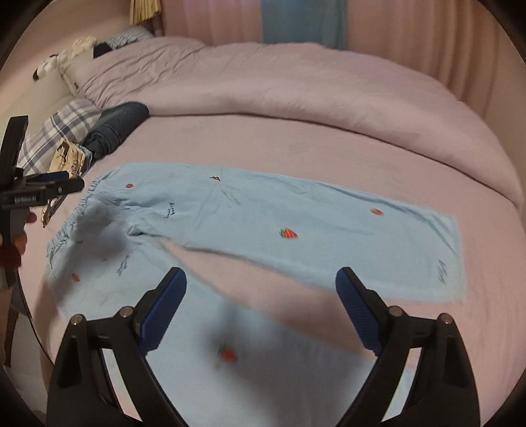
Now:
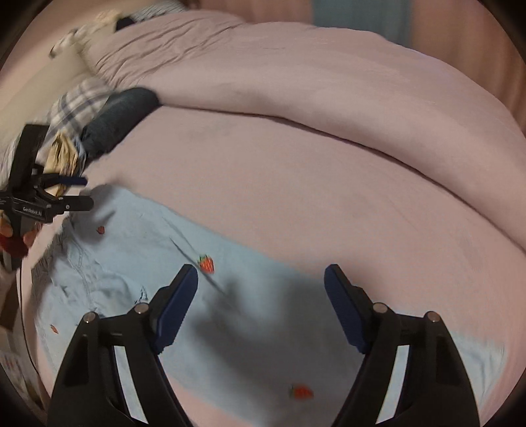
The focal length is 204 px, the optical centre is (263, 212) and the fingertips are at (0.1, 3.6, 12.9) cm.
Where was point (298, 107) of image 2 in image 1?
[266, 105]
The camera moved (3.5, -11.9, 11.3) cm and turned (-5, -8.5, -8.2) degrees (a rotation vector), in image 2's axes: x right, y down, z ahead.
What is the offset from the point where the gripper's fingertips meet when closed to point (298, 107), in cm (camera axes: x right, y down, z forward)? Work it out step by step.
Match in image 1: (266, 105)
Lens distortion: too large to triangulate
Depth ≈ 26.6 cm
Right of the camera ≈ 5.1 cm
Down from the camera ≈ -15.5 cm
From the fingertips = (right, down, depth) - fingertips = (5.1, -15.5, 26.6) - (0.1, 3.6, 12.9) = (5.0, -19.1, 13.7) cm
Between the fingers? no
